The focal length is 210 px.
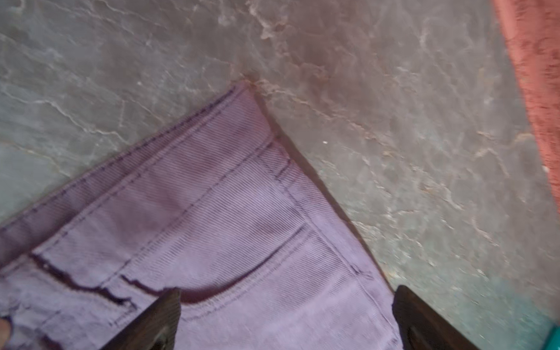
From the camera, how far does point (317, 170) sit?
0.525 feet

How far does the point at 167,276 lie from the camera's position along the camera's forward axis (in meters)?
0.13

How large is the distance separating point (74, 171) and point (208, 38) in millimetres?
96

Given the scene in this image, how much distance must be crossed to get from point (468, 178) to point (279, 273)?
0.22m

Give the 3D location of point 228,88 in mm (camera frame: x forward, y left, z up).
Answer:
(132, 31, 49)

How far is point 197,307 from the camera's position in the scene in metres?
0.14

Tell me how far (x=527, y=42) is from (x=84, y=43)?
0.39 m

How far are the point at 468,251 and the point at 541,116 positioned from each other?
0.608 feet

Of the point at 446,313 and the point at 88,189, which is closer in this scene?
the point at 88,189

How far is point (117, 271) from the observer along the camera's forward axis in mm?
125

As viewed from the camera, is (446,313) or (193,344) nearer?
(193,344)

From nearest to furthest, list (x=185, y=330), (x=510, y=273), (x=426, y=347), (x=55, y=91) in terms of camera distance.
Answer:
(x=426, y=347)
(x=55, y=91)
(x=185, y=330)
(x=510, y=273)

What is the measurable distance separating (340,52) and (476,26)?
15.8cm

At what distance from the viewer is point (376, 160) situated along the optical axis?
0.18 meters

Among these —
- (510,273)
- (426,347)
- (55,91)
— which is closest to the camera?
(426,347)

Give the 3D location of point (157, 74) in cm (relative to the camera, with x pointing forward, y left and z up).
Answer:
(12.0, 6.6, 5.1)

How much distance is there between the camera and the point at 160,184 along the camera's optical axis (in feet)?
0.41

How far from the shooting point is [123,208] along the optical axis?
122mm

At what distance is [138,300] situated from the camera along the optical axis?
5.13 inches

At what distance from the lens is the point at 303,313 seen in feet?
0.56

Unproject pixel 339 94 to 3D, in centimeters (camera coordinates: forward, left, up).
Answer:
(15.8, -4.4, 5.6)

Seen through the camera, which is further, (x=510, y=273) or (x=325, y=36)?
(x=510, y=273)

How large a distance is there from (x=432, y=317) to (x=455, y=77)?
0.707 ft
